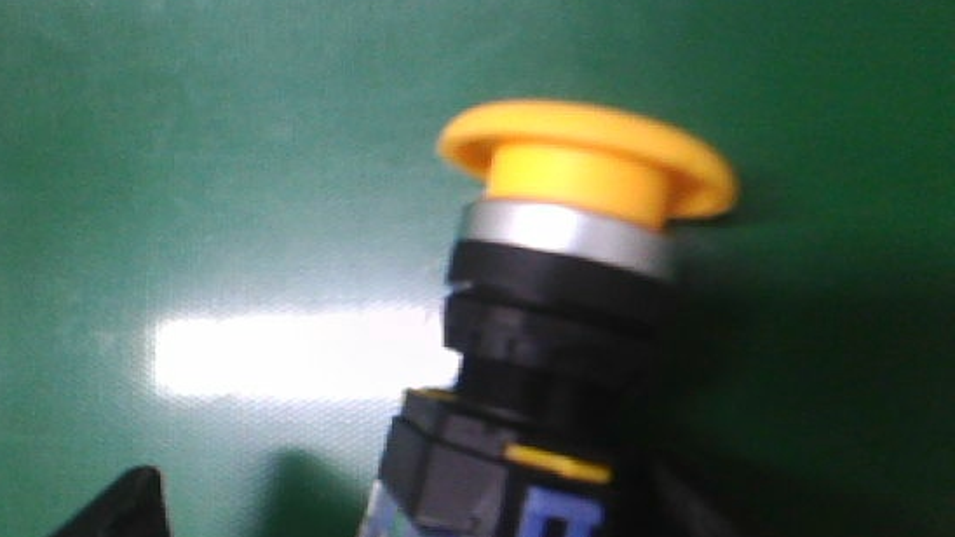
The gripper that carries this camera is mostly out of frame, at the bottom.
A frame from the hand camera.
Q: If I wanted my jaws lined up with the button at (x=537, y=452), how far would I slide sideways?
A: 1.3 cm to the right
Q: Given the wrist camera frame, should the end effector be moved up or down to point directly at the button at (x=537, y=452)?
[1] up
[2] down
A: [1] up
